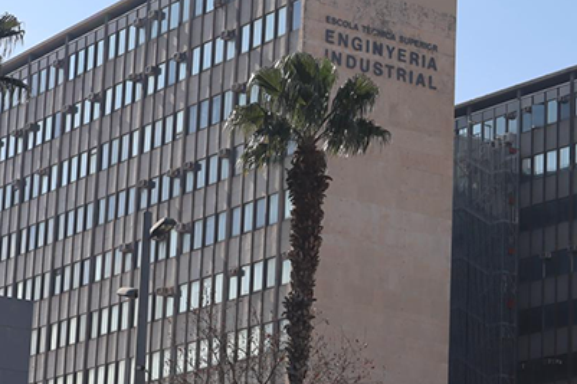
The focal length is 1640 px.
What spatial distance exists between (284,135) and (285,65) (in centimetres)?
185

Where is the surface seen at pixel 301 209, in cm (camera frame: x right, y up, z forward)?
(31, -41, 3846)

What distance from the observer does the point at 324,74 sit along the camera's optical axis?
134ft

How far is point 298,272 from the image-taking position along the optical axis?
38.3 m

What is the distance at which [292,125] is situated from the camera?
39.9 m

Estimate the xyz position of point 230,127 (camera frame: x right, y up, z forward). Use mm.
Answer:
(-1436, 1626, 41566)

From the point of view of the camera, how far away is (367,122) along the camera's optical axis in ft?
134

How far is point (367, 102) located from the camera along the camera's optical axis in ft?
134

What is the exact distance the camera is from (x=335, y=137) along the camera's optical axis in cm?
4018

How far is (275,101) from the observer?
4059 centimetres

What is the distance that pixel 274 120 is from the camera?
40069mm

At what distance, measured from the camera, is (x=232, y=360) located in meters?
50.3

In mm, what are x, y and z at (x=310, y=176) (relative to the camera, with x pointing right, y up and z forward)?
(516, 373, 38817)
